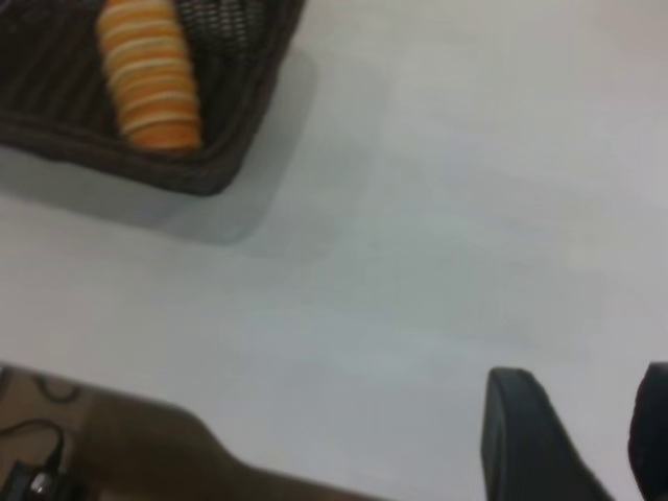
Work out how far the bread seen at (151, 73) is from the camera's viewpoint.
A: 68 cm
B: 46 cm
B

I'm trying to tell which is farther from the camera, the basket seen at (235, 125) or the spot at pixel (523, 477).
A: the spot at pixel (523, 477)
B: the basket seen at (235, 125)
B

How far is the spot at pixel (454, 290) from me, looking through this camera?
A: 46 cm
B: 69 cm
A

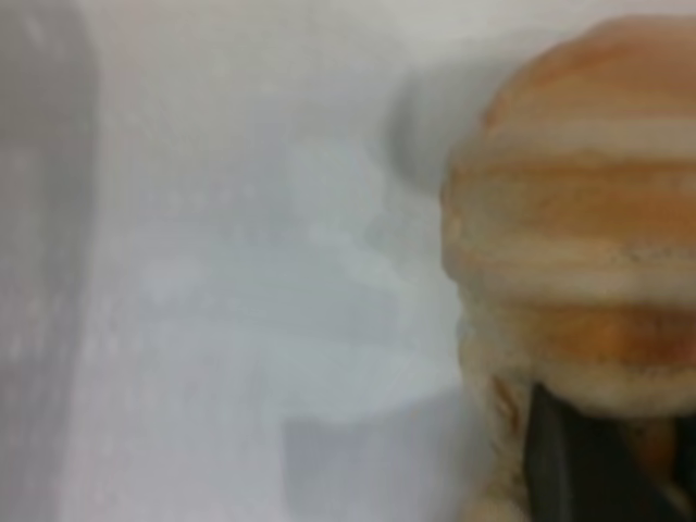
Work out how far the bread seen at (576, 238) is from the camera's viewpoint.
A: 32 cm
B: 19 cm
C: 11 cm
C

How far is the spot at pixel (277, 450) from me, looking through this camera?
A: 15 cm
B: 8 cm
A

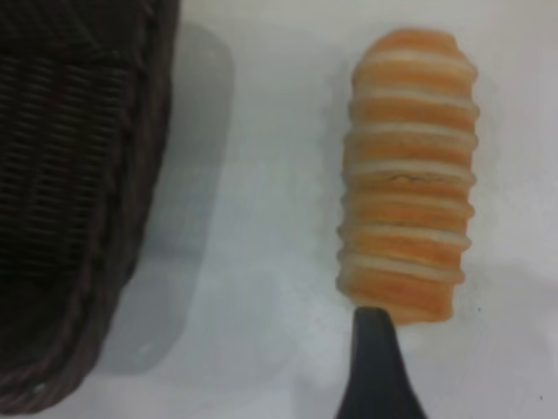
Work out how far the spot at pixel (347, 215) is from the camera's viewpoint.
A: 14 cm
B: 26 cm
B

How far is the spot at pixel (37, 161) from me, looking through this camera?
A: 117 cm
B: 30 cm
C: 59 cm
B

